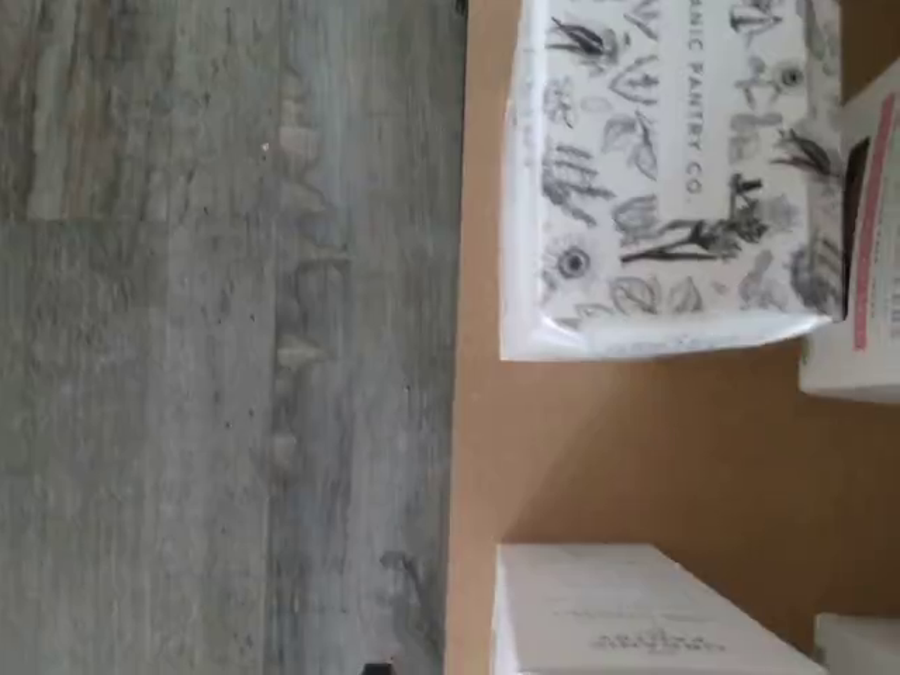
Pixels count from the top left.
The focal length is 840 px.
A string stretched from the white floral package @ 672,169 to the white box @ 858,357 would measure 15.9 cm.
